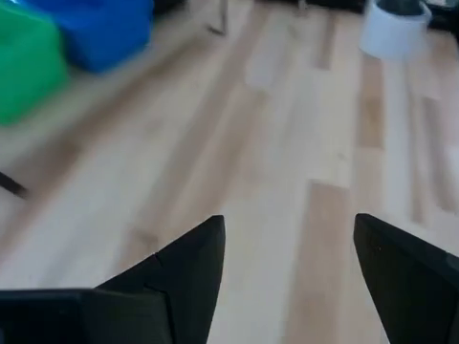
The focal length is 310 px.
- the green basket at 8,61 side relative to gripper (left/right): Left
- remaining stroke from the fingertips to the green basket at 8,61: 8.6 inches
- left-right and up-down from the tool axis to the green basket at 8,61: 10.1 inches to the left and 2.3 inches up
